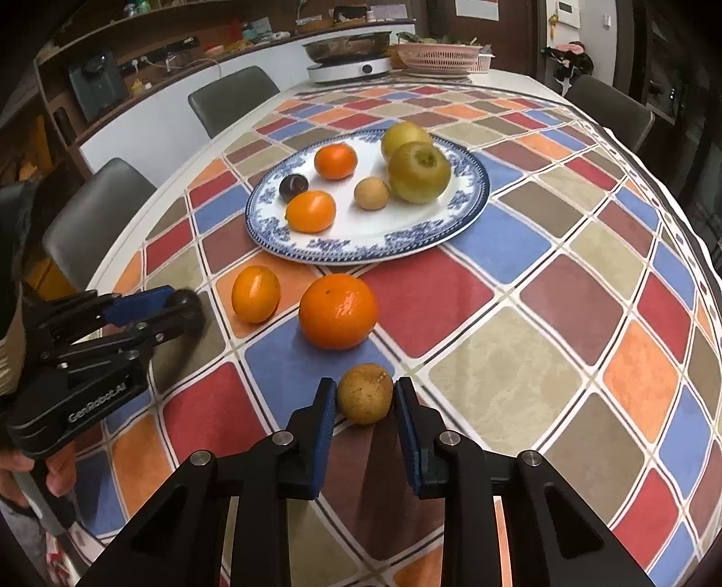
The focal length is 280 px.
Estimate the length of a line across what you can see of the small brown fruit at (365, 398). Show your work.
Real size ≈ 2.7 cm
Edges: (365, 363), (365, 426)
Apparent size = 426 - 363 = 63 px
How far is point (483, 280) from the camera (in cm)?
16.1
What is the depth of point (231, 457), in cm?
6.8
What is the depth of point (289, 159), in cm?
26.8
